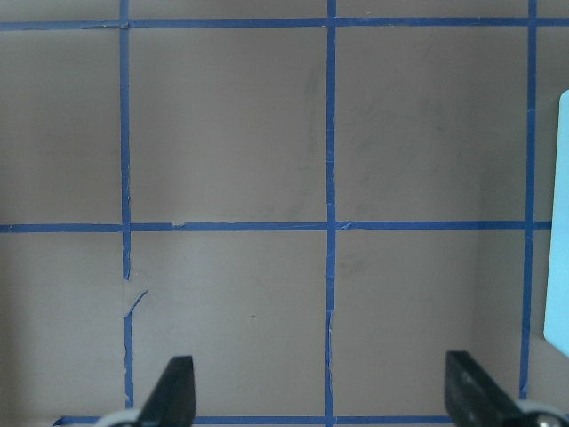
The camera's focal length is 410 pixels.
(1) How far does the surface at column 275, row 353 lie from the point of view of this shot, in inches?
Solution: Approximately 19.9 in.
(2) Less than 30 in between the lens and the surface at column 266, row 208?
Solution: Yes.
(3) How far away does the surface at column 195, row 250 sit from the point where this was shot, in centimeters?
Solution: Approximately 49.8 cm.
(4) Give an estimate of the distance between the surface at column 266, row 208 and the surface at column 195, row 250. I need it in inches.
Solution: Approximately 3.9 in.
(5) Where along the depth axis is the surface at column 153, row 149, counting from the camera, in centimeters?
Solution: Approximately 49.1 cm.
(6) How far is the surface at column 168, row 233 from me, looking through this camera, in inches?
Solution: Approximately 19.6 in.
